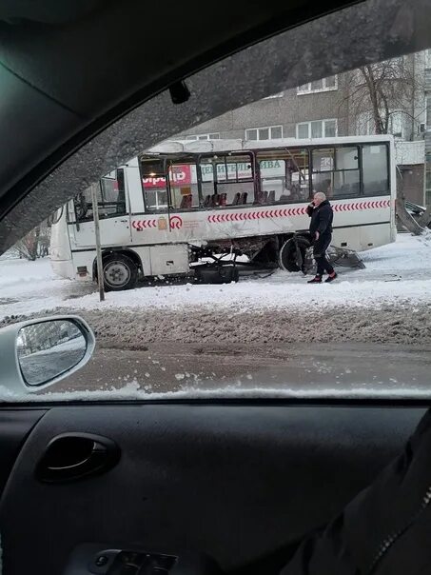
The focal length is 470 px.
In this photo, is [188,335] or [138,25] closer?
[138,25]

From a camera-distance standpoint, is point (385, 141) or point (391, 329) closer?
point (385, 141)

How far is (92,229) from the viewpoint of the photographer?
16.2 ft

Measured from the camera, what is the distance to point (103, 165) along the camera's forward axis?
4.47ft

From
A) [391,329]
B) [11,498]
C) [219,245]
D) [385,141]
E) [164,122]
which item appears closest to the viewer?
[164,122]

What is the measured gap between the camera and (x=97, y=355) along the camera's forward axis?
2754 mm

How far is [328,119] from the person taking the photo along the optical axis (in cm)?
254

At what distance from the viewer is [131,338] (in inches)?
146

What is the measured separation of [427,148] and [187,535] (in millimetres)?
2225

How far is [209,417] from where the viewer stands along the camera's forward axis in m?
1.71

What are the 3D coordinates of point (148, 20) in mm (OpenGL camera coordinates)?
(-148, 593, -1044)

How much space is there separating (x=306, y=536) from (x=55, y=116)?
1230 mm

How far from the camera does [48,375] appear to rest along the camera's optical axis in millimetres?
1734

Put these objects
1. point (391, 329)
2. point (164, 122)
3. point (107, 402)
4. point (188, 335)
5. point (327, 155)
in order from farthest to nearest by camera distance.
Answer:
point (327, 155) → point (188, 335) → point (391, 329) → point (107, 402) → point (164, 122)

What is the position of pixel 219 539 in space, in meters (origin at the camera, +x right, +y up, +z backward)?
(0.01, -0.78, -1.46)

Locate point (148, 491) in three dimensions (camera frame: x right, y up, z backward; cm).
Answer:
(-22, -67, -155)

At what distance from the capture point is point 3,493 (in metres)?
1.57

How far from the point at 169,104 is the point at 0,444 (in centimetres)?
128

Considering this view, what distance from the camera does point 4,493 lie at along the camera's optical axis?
1565mm

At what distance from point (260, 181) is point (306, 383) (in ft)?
15.9

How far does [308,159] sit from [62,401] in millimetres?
4174

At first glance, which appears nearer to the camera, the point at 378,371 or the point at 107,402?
the point at 107,402

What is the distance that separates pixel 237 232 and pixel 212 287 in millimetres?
2264
